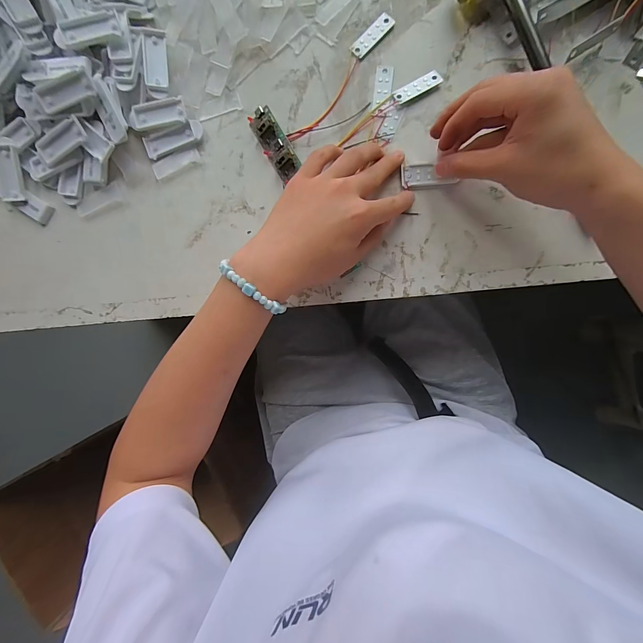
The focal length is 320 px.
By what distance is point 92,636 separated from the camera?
0.19 m

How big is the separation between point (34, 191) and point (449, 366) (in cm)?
51.0

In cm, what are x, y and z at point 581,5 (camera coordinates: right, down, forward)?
(22.2, -27.0, 27.3)

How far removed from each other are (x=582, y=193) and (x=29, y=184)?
1.554 feet

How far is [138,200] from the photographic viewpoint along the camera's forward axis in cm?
31.6

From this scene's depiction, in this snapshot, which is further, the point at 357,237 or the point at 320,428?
the point at 320,428

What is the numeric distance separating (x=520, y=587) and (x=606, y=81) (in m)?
0.41

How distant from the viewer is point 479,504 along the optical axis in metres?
0.26

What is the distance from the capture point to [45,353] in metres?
1.39

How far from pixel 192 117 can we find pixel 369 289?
0.23m

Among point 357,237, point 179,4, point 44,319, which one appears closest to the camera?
point 357,237

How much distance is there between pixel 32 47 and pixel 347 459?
489mm

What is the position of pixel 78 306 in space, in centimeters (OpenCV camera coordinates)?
(-24.8, -1.5, 32.6)

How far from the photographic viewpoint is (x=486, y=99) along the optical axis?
224 mm

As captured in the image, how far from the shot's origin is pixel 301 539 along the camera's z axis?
268mm

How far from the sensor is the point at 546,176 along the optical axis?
0.722ft

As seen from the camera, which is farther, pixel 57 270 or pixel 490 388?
pixel 490 388

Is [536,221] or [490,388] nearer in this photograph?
[536,221]

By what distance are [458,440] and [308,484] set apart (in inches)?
6.35

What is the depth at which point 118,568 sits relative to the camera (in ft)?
0.70

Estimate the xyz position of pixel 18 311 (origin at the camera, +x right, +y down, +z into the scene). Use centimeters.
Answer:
(-31.3, -1.0, 33.0)

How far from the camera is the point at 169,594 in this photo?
0.21 meters

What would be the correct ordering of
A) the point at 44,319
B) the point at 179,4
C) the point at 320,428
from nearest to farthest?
1. the point at 179,4
2. the point at 44,319
3. the point at 320,428
